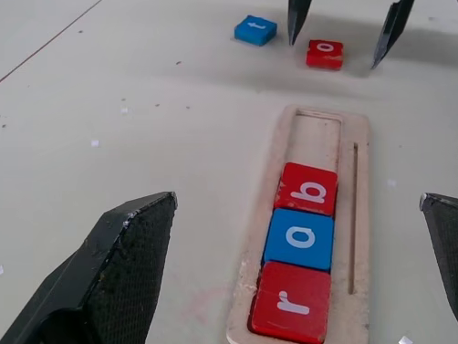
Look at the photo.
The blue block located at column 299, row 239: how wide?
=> 31 mm
